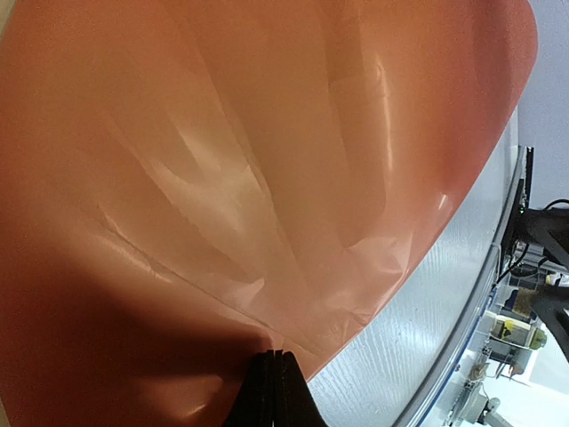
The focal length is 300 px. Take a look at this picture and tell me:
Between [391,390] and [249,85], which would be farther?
[391,390]

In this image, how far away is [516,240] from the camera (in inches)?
16.08

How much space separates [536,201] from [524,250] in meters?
0.185

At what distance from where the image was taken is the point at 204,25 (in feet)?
0.201

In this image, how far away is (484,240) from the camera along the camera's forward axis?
32.2 centimetres

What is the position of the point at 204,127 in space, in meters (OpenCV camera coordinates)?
(-0.017, -0.019, 0.068)

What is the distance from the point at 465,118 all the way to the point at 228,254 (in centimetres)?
19.2

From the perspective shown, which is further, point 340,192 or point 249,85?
point 340,192

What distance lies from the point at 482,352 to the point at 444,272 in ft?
2.359

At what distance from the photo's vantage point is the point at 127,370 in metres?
0.068

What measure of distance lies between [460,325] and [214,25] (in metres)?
0.390

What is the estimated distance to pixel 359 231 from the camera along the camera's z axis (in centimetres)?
11.6

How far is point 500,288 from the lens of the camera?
588 mm

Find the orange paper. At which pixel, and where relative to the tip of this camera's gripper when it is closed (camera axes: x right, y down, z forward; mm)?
(268,160), offset (-3, -65, -12)

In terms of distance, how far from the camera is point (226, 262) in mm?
80

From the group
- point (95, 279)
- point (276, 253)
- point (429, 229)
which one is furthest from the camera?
point (429, 229)

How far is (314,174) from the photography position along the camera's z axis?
0.094m

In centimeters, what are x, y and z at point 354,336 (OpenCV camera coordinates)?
(3.8, 6.2, 13.5)
